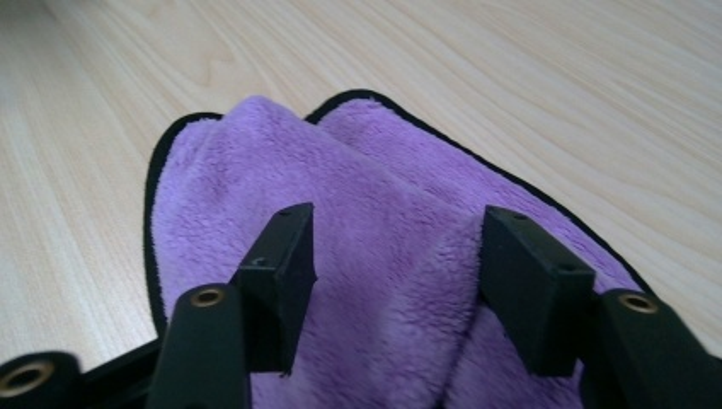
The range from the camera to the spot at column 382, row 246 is 131mm.
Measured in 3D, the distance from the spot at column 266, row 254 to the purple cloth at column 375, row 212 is 72mm.
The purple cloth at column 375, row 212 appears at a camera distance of 142mm.
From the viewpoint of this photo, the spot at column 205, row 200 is 151mm away.
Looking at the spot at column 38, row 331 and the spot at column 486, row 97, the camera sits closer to the spot at column 38, row 331.
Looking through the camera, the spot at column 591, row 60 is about 225mm away.
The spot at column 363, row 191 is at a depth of 147mm.
